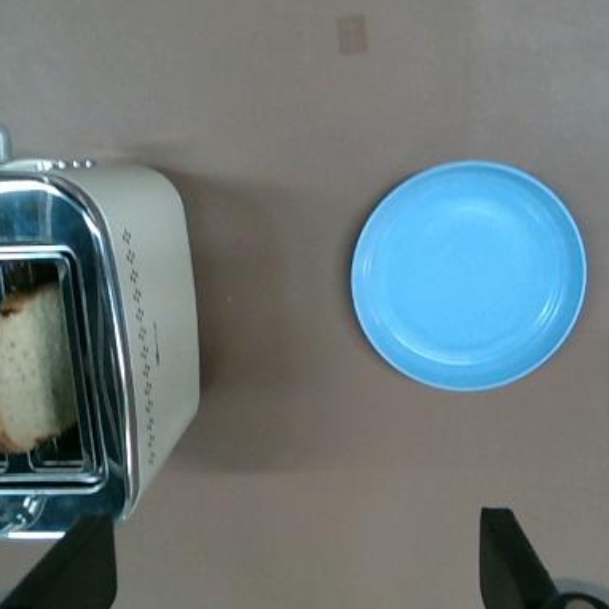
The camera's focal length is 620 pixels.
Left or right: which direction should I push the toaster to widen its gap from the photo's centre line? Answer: Left
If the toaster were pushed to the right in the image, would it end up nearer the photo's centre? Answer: Yes
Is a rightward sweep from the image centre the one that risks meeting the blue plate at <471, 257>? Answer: Yes
